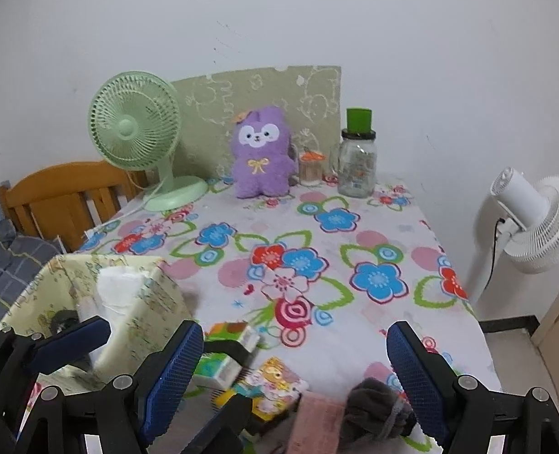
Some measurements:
> Check whether the distance from the camera to the pink pack at 309,444 exceeds 30 cm. Format: JSON
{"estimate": false}
> Looking at this photo, what's the depth of the flowered tablecloth at 342,257 in cm? Format: JSON
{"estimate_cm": 41.2}
> Report the depth value at pixel 492,209. Measure in cm. Format: JSON
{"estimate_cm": 68.3}
> Which of pixel 235,110 or pixel 279,423 is the shorter distance from the camera? Format: JSON
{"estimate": "pixel 279,423"}
> Figure out whether pixel 105,169 or pixel 393,123 is nearer the camera. Format: JSON
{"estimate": "pixel 393,123"}
> Checking: how far is the flowered tablecloth at 342,257 from the pink pack at 309,444 in cm? Format: JSON
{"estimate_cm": 28.0}
> What depth does the camera see pixel 99,334 at in cm? Format: JSON
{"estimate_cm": 13.2}
> Could you estimate how far pixel 428,297 is from the camera in cm? Format: JSON
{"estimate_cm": 32.2}
